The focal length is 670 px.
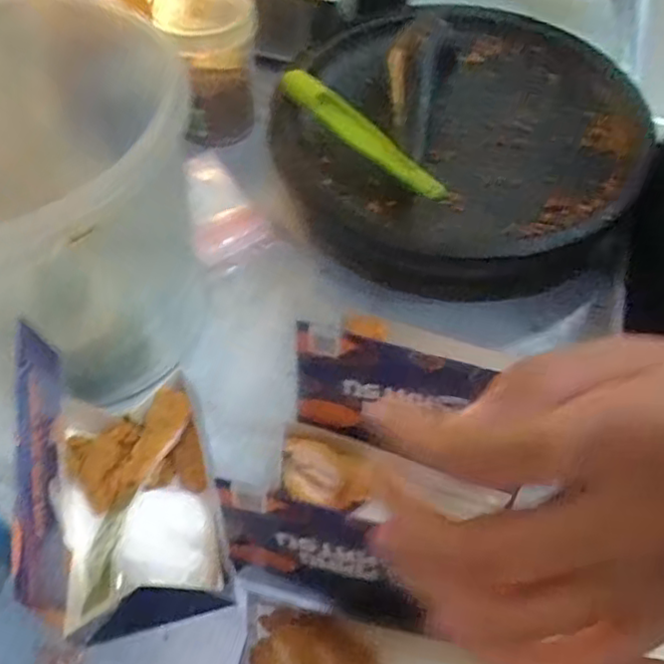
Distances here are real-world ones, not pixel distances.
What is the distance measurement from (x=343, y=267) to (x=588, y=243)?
221 mm

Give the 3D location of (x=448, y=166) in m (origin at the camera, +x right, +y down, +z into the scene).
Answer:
(0.114, -0.162, 0.655)

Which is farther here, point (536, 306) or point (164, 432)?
point (536, 306)

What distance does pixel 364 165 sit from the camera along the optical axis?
61.6 cm

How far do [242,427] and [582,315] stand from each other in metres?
0.333

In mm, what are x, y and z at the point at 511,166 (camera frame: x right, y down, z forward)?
(186, -172, 695)

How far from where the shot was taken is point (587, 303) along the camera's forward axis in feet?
2.048

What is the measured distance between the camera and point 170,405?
516 mm

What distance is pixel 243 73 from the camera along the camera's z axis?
0.699 meters

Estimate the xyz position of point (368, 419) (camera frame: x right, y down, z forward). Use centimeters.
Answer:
(2.6, 6.2, 47.2)

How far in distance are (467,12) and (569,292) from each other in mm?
345

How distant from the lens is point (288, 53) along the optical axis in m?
0.793

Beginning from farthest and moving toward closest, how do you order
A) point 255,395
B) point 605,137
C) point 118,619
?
point 605,137 → point 255,395 → point 118,619

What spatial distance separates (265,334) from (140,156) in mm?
199

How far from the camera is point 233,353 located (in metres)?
0.603

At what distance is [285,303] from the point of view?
634mm

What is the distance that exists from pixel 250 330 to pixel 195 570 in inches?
9.48

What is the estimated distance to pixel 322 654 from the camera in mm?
421

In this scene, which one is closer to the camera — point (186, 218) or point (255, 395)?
point (255, 395)

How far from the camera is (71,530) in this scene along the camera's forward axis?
505mm

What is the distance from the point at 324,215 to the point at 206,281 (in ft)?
0.415

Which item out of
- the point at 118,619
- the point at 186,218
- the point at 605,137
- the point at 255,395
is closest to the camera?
the point at 118,619

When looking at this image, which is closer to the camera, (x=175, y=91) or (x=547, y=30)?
(x=175, y=91)
